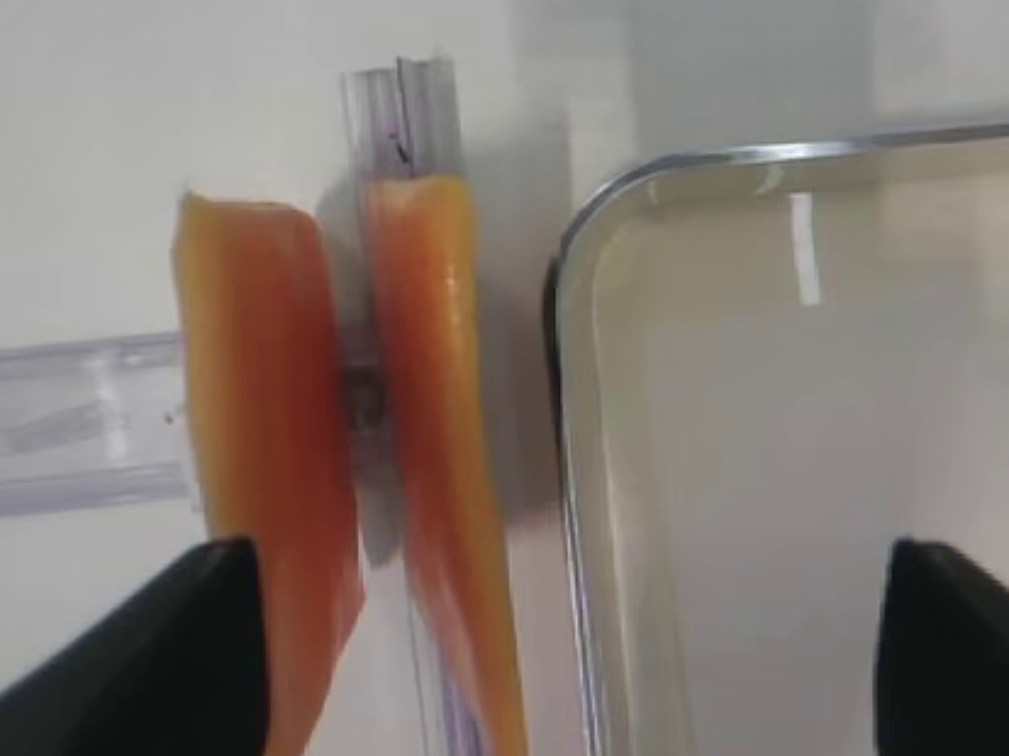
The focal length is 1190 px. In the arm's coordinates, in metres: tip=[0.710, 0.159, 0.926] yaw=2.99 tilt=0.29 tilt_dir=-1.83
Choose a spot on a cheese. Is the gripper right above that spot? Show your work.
Cheese: at (274, 467)
Where the gripper would land: (545, 386)
Offset right in the picture ≈ -0.042 m
Offset up in the picture ≈ 0.001 m
Picture right, in the arm's axes = (cos(yaw), sin(yaw)) = (cos(2.99), sin(2.99)) = (-0.989, 0.151)
Picture up, in the arm's axes = (-sin(yaw), cos(yaw)) = (-0.151, -0.989)
Move = offset right * picture right + offset up * picture up = -0.042 * (-0.989, 0.151) + 0.001 * (-0.151, -0.989) = (0.041, -0.007) m
Goal = tip + move = (0.710, 0.159) + (0.041, -0.007) = (0.751, 0.152) m
Distance to move = sqrt(0.041^2 + (-0.007)^2) = 0.042 m
Lined up (within 0.02 m)? 0.042 >= 0.02, so no
